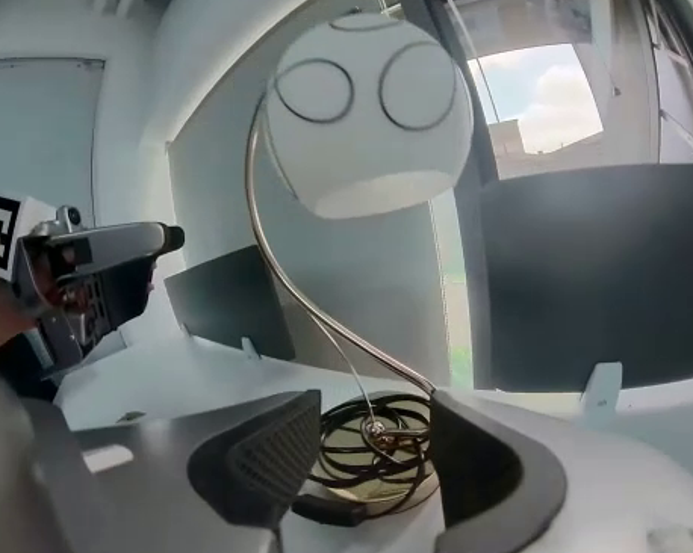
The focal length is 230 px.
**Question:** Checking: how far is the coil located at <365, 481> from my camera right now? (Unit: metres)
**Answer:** 0.16

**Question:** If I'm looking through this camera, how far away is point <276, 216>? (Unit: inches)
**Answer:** 24

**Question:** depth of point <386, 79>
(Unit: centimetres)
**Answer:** 8

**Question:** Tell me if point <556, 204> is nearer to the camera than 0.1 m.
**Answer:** nope

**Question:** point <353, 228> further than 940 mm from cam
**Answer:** nope

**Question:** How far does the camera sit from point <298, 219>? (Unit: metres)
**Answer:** 0.57

